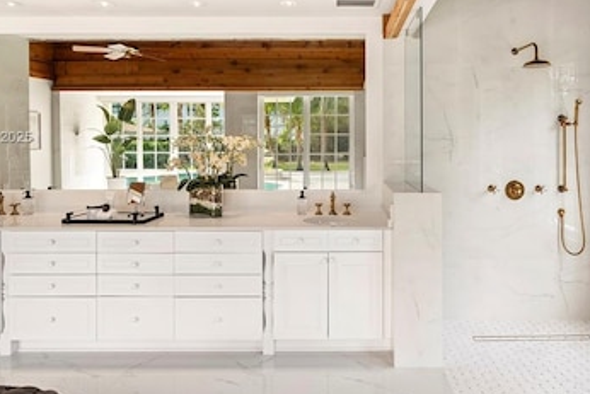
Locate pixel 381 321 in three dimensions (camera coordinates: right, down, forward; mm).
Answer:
(580, 808, 3597)

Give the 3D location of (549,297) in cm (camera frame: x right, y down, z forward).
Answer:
(204, 80, 417)

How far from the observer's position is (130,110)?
435 cm

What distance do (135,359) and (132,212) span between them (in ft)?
3.39

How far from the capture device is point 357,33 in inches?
159

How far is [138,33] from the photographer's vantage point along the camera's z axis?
4207 mm

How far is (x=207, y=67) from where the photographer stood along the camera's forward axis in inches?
166

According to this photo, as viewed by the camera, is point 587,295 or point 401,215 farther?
point 587,295

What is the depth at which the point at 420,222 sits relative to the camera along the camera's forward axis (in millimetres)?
3381

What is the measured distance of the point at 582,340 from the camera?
374cm

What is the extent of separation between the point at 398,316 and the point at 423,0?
197cm

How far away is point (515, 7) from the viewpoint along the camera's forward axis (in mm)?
3926

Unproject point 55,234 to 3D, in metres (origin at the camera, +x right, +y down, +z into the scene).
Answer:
(-1.54, 0.22, 3.78)

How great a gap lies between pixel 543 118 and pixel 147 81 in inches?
123

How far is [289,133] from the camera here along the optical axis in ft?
13.9

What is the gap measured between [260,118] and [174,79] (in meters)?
0.72

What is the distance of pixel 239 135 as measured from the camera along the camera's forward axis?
4.28m

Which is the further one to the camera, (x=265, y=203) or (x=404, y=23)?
(x=265, y=203)

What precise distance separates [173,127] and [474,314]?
2.81 metres

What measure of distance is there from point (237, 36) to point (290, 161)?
1045 millimetres
